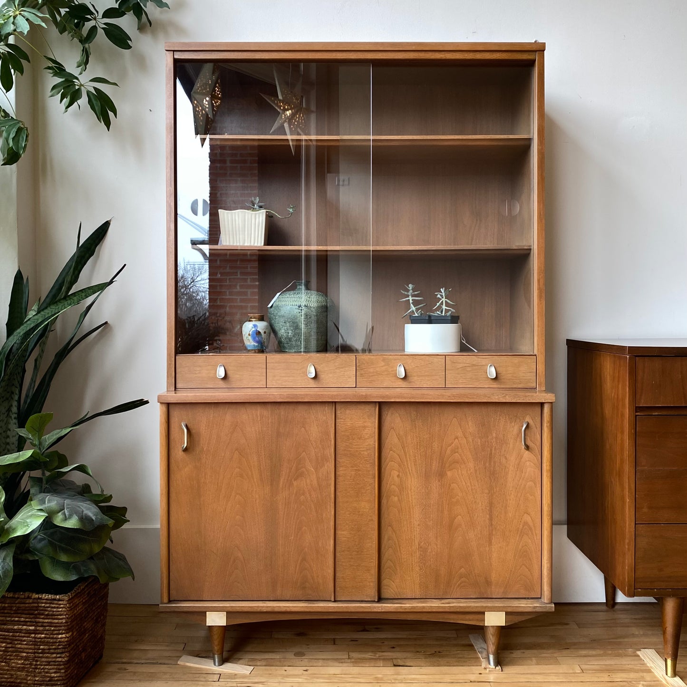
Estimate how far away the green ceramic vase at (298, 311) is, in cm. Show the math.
Endpoints: (299, 280), (299, 352)
Physical span: about 24.8 cm
Span in pixels = 352 - 280 = 72 px
Focal length: about 540 px
Depth = focal length * physical span / span in pixels = 540 * 24.8 / 72 = 186.0 cm
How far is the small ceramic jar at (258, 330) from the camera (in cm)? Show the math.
Endpoints: (256, 313), (256, 351)
Physical span: about 12.9 cm
Span in pixels = 351 - 313 = 38 px
Depth = focal length * physical span / span in pixels = 540 * 12.9 / 38 = 183.3 cm
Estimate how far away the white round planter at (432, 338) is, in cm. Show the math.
Endpoints: (404, 338), (460, 338)
Physical span: about 19.4 cm
Span in pixels = 460 - 404 = 56 px
Depth = focal length * physical span / span in pixels = 540 * 19.4 / 56 = 187.1 cm
